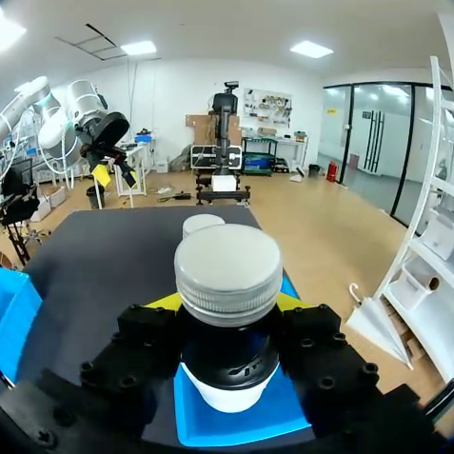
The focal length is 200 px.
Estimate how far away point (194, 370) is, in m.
0.083
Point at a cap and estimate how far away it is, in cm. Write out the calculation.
Location: (228, 264)
Endpoints: (176, 275), (282, 275)
Size in the image = 282 - 176 = 106 px
Real size ≈ 4.2 cm
Depth = focal length · real size / size in the image = 200 · 4.2 / 106 = 7.9 cm
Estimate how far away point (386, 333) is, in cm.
88.3
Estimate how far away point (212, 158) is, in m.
3.383
